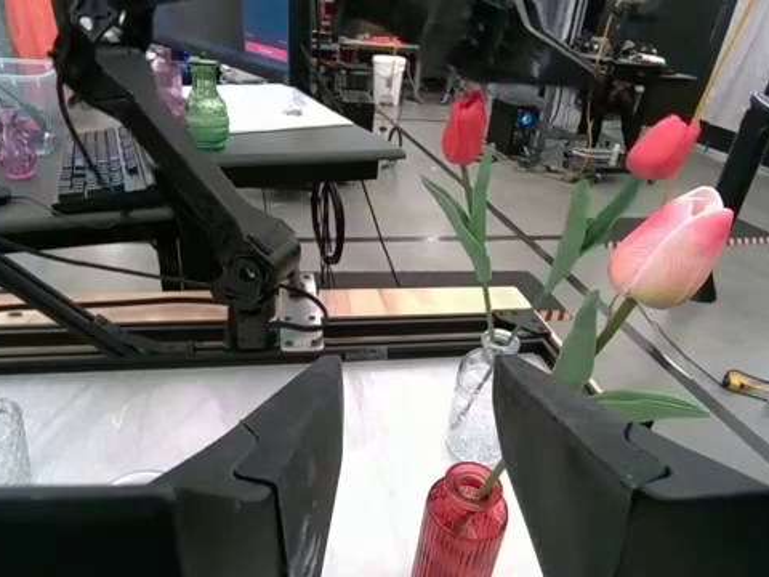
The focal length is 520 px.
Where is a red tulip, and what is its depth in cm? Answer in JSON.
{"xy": [468, 121], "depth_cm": 36.0}
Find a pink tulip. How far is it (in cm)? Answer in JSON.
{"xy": [664, 258], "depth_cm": 18.3}
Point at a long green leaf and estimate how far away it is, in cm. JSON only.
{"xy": [575, 363], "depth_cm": 22.9}
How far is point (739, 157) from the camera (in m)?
2.505
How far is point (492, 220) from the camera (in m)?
3.480
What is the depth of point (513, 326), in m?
0.695
